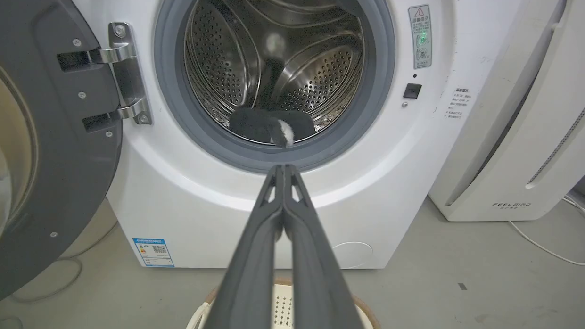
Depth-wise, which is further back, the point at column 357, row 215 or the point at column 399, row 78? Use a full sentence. Between the point at column 357, row 215 and the point at column 399, row 78, the object deeper in the scene is the point at column 357, row 215.
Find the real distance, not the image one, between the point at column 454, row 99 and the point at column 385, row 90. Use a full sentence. A string stretched from the point at column 454, row 99 to the point at column 385, row 90 would measure 4.1 in.
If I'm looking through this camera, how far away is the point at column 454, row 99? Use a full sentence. The point at column 454, row 99 sits 13.4 in from the camera.
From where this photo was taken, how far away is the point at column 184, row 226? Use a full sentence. From the viewpoint of this photo, the point at column 184, row 226 is 18.5 in away.
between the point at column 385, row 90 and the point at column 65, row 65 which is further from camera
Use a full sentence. Between the point at column 385, row 90 and the point at column 65, row 65, the object deeper in the scene is the point at column 385, row 90.
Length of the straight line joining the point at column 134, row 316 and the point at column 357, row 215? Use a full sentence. As the crow flies, the point at column 134, row 316 to the point at column 357, row 215 is 20.9 in.
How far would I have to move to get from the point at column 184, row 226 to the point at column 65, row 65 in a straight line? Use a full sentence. The straight-line distance between the point at column 184, row 226 and the point at column 65, row 65 is 13.2 in.
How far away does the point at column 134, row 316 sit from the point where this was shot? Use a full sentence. Seen from the camera, the point at column 134, row 316 lies at a depth of 19.3 in.
